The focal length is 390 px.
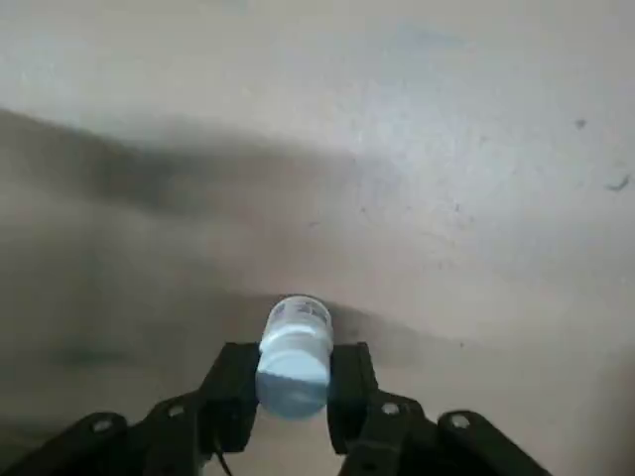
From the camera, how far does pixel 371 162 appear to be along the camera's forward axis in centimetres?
17.9

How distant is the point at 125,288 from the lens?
0.189 m

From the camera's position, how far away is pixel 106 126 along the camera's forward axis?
0.173 m

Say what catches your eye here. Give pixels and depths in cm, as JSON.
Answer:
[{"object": "small white medicine bottle", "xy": [295, 356], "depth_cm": 13.0}]

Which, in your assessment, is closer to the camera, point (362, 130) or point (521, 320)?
point (362, 130)

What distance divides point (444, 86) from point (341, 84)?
4.7 centimetres

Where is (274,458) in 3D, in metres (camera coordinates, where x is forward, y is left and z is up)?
(0.211, 0.026, -0.120)

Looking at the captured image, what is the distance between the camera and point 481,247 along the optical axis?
0.189 metres

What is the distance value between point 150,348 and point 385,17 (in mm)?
194

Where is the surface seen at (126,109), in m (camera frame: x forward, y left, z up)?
(0.172, 0.087, 0.060)

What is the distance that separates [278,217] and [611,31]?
0.172 metres

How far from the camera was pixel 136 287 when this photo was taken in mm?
189

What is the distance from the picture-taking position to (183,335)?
195 millimetres

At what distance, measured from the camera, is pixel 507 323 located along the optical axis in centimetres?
19.8

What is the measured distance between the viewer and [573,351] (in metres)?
0.202

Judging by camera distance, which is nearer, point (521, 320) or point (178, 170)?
point (178, 170)

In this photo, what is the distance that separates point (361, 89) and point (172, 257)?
11.9 cm

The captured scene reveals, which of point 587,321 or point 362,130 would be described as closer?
point 362,130
